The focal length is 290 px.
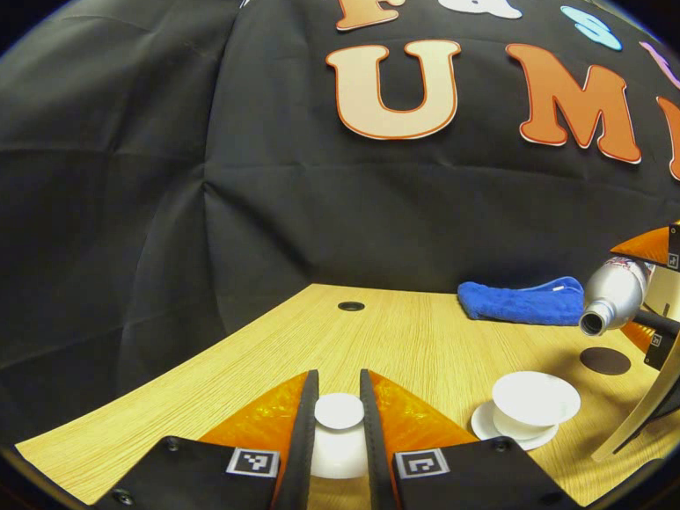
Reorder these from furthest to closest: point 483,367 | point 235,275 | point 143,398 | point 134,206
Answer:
point 235,275 → point 134,206 → point 483,367 → point 143,398

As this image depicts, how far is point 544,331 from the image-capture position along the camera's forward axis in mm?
397

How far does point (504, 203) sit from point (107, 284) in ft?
2.653

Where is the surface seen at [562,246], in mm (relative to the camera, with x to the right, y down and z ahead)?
(519, -25, 507)

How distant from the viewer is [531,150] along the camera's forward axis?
1.531ft

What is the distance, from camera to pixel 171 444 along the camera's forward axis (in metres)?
0.057

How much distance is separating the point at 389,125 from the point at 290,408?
630 mm

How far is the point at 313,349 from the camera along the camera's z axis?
14.95 inches

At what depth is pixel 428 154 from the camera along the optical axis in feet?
1.821

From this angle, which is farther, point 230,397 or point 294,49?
point 294,49

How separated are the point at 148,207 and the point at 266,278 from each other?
1.178ft

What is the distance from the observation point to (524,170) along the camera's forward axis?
19.23 inches

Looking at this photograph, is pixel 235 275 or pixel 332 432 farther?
pixel 235 275

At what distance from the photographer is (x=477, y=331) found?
43.7 centimetres

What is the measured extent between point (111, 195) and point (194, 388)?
15.84 inches

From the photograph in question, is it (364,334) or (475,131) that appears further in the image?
(475,131)

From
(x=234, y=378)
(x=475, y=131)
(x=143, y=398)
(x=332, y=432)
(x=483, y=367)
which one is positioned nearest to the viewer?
(x=332, y=432)

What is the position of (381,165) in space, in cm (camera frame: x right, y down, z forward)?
(9.3, -22.7, 59.7)

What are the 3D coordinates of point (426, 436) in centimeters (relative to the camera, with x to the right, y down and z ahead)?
(3.2, 7.4, 7.8)

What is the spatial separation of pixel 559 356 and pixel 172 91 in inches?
36.86

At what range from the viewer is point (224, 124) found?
1.968ft

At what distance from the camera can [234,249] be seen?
26.47 inches

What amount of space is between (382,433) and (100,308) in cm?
51.6
